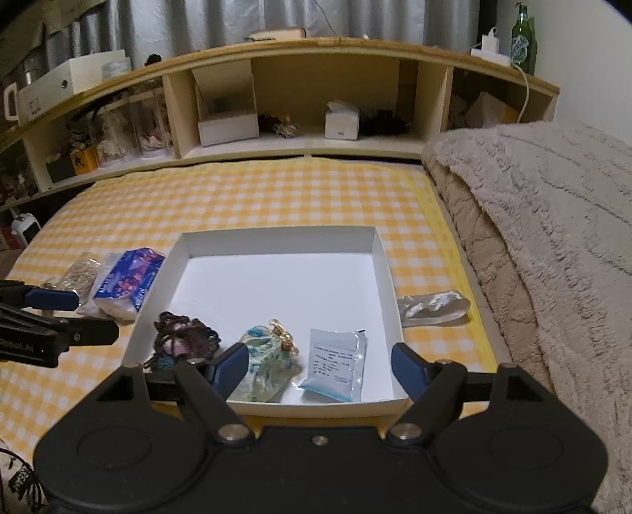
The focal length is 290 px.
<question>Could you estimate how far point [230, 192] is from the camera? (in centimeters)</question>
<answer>59.4 centimeters</answer>
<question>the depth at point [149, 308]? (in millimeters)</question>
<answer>343 millimeters</answer>
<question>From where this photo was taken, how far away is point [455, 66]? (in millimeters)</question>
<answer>514 millimeters</answer>
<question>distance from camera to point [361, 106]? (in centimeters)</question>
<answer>82.3 centimeters</answer>
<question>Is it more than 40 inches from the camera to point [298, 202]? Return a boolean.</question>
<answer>False</answer>
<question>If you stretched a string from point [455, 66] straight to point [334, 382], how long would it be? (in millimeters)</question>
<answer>711 millimeters</answer>
